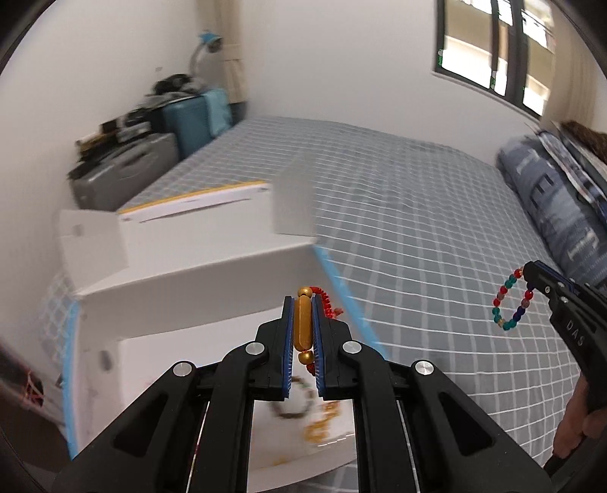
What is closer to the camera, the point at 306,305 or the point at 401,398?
the point at 401,398

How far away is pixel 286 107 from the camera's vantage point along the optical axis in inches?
42.44

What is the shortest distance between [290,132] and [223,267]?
91.5 cm

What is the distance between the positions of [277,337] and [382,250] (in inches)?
16.81

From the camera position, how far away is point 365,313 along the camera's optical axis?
351 millimetres

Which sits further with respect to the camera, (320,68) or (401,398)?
(320,68)

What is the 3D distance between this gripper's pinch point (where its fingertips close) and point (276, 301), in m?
0.215

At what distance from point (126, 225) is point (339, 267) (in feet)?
1.474

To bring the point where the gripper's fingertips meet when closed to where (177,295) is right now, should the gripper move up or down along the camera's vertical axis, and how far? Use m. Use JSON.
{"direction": "down", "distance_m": 0.023}

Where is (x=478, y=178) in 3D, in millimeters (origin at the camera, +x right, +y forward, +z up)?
(794, 789, 318)

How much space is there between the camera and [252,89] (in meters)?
1.041

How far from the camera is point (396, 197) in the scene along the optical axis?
0.656m

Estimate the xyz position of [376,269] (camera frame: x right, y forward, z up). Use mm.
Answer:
(142, 429, -38)

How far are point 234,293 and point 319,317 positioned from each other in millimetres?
217

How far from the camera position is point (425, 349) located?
29.6 cm

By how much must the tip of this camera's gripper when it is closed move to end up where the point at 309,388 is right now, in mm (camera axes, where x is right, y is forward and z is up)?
(10, 130, -144)

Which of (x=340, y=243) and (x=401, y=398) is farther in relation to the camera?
(x=340, y=243)

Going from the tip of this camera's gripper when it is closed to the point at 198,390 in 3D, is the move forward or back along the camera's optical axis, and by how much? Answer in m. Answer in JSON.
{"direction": "back", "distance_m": 0.071}

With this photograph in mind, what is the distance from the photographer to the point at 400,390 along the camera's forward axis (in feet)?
0.201

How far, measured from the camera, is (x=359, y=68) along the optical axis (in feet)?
2.758

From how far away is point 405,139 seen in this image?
3.191 ft

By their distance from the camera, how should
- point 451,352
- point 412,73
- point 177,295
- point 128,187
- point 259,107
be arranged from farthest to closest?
point 259,107
point 412,73
point 128,187
point 451,352
point 177,295

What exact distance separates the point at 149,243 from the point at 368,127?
3.551 feet

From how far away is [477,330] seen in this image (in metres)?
0.311

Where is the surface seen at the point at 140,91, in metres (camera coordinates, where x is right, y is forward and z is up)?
(-0.736, 0.683, 0.717)

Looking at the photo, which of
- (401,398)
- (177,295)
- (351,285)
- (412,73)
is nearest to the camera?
(401,398)

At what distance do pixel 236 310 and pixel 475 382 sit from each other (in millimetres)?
391
